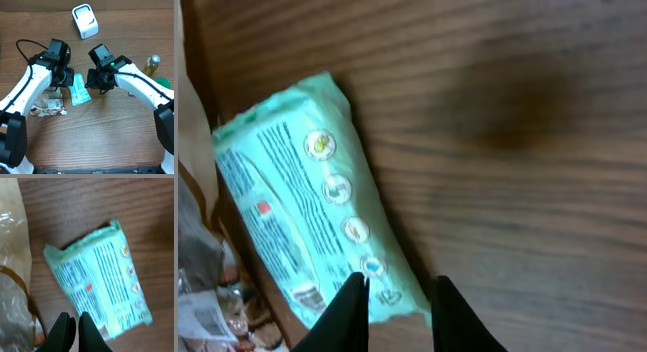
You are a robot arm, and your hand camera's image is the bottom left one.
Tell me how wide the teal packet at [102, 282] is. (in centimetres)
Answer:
Roughly 6.8cm.
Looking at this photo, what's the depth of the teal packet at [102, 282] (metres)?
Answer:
Roughly 0.144m.
